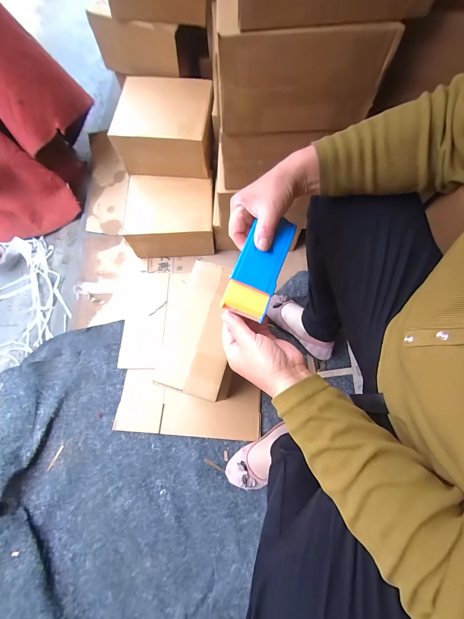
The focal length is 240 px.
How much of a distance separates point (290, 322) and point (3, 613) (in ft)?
3.024

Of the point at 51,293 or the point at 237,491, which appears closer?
the point at 237,491

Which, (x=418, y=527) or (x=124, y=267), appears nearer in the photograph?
(x=418, y=527)

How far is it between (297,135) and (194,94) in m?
0.487

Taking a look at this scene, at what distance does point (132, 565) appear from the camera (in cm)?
58.0

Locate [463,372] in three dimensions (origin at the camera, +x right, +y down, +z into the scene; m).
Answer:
(0.187, 0.051, 0.195)

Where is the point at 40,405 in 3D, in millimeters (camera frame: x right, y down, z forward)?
(-532, 268, 674)

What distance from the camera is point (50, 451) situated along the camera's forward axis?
0.652m

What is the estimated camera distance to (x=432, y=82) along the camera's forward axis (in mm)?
410

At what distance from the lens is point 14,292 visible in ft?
2.841

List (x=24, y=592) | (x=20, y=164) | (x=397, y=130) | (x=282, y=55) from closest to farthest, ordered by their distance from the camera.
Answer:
(x=397, y=130) → (x=282, y=55) → (x=24, y=592) → (x=20, y=164)

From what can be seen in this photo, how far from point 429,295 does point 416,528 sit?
20.4 centimetres

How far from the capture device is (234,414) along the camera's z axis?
25.23 inches

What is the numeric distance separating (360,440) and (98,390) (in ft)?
2.288

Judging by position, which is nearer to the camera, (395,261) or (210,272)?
(395,261)

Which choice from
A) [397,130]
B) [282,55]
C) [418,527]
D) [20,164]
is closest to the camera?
[418,527]

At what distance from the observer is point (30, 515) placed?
1.995 feet

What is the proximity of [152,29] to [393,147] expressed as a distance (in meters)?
0.826

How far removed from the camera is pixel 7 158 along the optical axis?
0.795 meters

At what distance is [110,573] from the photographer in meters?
0.577

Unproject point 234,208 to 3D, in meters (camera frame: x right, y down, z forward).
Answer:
(0.003, -0.140, 0.336)

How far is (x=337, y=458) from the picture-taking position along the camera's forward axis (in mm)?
238

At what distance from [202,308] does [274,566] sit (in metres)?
0.399
